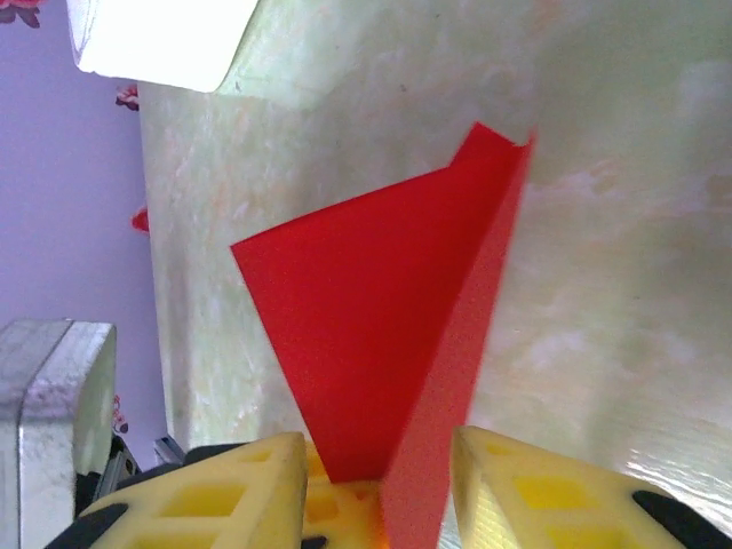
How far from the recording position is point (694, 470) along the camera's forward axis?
119 mm

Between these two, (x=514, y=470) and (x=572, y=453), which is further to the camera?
(x=572, y=453)

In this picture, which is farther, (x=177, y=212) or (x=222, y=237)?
(x=177, y=212)

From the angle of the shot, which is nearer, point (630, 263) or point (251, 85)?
point (630, 263)

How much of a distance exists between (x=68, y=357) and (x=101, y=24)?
258mm

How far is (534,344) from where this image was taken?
0.504 ft

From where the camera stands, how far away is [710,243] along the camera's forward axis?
112 millimetres

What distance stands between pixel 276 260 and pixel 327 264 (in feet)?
0.042

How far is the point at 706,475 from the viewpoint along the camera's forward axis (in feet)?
0.384

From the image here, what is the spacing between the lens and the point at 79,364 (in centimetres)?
10.0

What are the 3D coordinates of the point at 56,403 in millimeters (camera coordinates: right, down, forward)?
(-65, 26, 91)

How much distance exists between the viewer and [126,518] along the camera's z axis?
61 mm

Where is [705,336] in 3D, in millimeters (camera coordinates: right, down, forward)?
(87, 16, 115)

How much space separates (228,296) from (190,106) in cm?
18.4

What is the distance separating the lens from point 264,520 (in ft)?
0.204

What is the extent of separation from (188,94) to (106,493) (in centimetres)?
36.6

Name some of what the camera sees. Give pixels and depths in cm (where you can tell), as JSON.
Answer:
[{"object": "white zip case", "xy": [150, 40], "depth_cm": 28.8}, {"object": "paper plane", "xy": [356, 332]}]

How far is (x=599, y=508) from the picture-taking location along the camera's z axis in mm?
60
